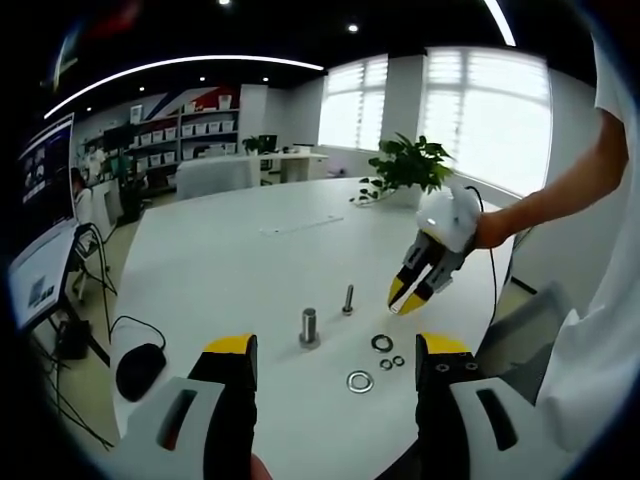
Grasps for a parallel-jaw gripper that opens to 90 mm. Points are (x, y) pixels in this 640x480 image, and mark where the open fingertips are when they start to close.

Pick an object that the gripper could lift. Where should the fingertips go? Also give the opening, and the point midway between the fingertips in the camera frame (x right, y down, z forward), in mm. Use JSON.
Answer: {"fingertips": [[289, 327], [328, 324]], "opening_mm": 56, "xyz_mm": [-31, 117, 285]}

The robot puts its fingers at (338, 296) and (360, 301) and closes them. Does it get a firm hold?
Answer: Yes

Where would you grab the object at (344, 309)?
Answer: [[337, 302], [359, 297]]

